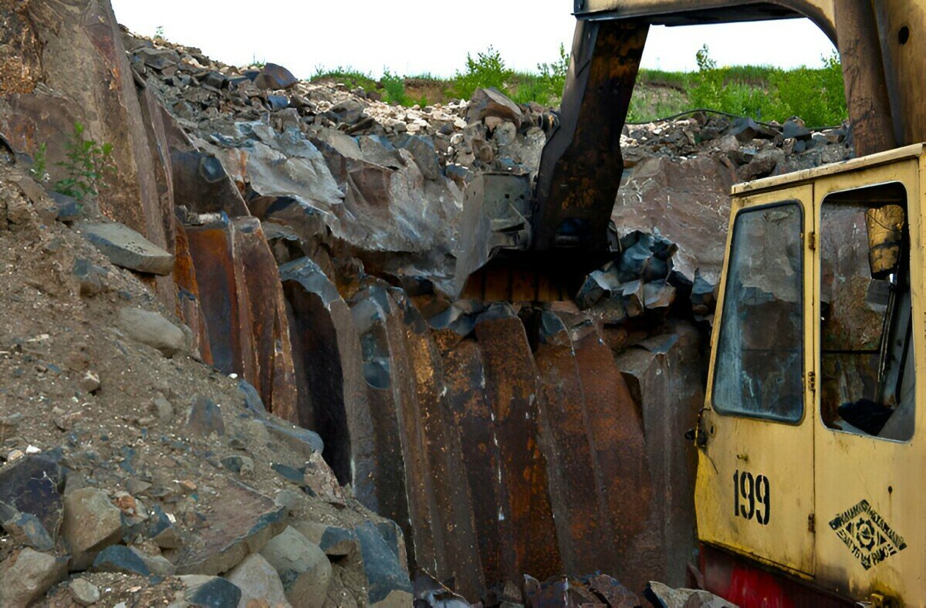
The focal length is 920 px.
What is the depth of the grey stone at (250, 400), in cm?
350.6
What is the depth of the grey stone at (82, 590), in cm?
195.7
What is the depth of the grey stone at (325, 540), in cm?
263.1
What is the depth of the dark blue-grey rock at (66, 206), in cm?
350.0
